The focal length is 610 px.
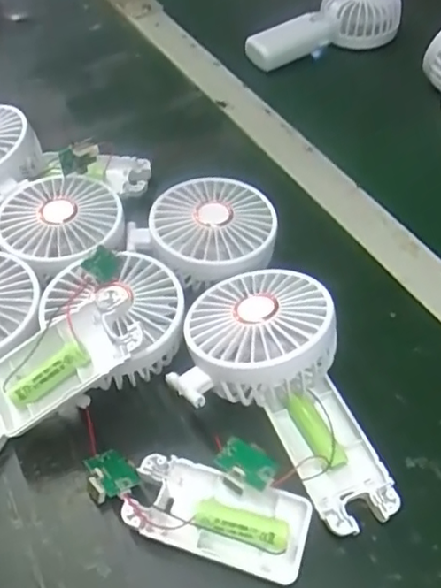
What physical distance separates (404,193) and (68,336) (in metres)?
0.435

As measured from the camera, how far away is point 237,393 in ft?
1.180

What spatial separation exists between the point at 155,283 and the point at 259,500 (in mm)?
142

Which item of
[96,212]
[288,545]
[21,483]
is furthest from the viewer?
[96,212]

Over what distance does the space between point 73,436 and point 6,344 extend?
0.225 ft

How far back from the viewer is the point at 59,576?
1.012 feet

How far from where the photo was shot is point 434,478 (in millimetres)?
348

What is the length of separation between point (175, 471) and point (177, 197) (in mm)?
191

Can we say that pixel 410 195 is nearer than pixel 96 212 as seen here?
No

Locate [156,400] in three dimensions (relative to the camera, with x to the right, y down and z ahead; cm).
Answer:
(-4.0, 6.6, 37.8)

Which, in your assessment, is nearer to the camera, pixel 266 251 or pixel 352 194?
pixel 266 251

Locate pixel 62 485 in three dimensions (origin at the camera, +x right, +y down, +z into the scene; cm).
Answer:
(-8.9, 10.8, 34.2)

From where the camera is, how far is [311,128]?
68.0cm

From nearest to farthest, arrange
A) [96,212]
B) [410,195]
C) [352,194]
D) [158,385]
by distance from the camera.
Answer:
[158,385] < [96,212] < [352,194] < [410,195]

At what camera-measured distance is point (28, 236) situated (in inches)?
16.23

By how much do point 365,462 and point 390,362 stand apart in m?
0.081

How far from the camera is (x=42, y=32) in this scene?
0.685 meters

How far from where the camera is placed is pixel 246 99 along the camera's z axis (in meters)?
0.592

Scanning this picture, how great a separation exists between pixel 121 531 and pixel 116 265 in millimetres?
155

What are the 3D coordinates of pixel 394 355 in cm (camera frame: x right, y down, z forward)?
(11.4, 4.0, 40.2)

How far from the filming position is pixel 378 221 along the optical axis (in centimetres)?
48.8

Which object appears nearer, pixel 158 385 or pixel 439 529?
pixel 439 529

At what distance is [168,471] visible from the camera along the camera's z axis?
337 millimetres
